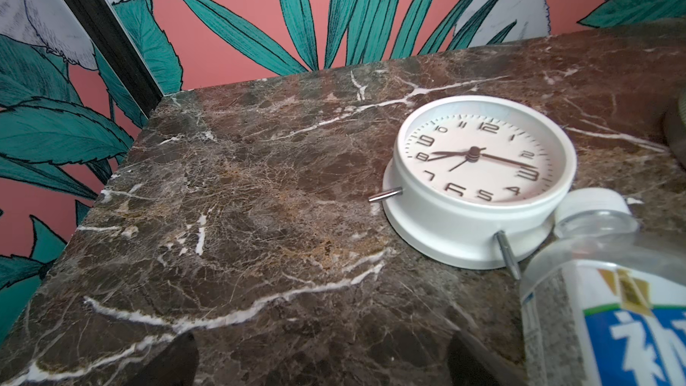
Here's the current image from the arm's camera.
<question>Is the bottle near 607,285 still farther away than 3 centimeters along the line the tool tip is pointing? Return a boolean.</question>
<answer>false</answer>
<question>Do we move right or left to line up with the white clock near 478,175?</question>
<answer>right</answer>
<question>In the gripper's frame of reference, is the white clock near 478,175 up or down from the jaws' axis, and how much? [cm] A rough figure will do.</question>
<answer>up by 3</answer>
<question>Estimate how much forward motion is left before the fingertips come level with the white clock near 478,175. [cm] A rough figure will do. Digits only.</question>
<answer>9</answer>
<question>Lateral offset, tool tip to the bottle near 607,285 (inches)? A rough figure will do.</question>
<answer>right by 4</answer>
